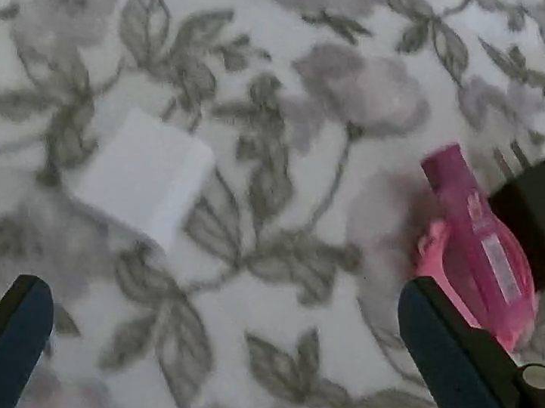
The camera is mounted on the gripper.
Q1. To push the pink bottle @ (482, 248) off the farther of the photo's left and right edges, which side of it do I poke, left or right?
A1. right

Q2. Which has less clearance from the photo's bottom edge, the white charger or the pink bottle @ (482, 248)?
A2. the pink bottle

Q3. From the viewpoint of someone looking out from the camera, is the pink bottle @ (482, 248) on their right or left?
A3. right

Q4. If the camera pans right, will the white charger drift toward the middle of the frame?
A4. no

